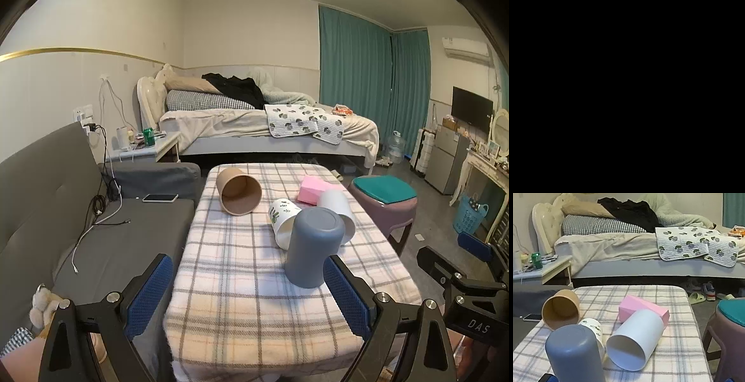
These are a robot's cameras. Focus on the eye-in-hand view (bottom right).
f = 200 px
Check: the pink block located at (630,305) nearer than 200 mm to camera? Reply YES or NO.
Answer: NO
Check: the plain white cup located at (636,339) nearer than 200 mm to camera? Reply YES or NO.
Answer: NO
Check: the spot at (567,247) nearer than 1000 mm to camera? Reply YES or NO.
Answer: NO
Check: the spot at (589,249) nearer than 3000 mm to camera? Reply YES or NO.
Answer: YES
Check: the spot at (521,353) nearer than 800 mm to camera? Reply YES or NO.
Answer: YES
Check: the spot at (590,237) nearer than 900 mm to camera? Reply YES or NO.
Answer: NO
